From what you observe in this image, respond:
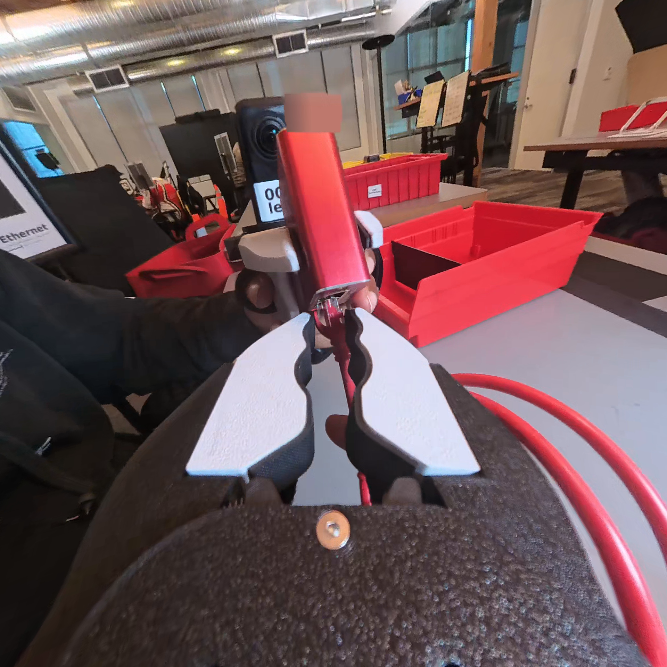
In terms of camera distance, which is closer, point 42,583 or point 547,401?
point 547,401

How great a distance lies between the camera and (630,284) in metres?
0.40

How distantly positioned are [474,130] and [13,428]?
3.85 m

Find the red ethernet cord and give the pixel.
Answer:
(340, 355)

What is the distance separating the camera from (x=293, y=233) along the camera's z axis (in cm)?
11.7

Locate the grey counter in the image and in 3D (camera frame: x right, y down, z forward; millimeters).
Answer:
[541, 361], at (231, 31, 311)

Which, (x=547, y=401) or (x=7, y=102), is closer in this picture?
(x=547, y=401)

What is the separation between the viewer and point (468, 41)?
4764mm

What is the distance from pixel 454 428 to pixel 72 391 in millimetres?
345

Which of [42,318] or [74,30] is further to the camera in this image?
[74,30]

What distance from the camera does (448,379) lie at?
0.09m

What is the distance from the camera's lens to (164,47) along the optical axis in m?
4.22

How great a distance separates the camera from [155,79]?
196.11 inches

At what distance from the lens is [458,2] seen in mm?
4313

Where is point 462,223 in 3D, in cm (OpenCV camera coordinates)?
(24.3, -20.8, 52.9)

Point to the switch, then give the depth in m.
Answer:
[321,216], 0.105 m

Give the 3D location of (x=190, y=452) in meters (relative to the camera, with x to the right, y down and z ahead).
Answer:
(-0.034, 0.028, 0.066)

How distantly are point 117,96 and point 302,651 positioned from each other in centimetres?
759.8

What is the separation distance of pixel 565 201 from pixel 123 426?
2.79 m

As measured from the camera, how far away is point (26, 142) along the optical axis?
463.6cm
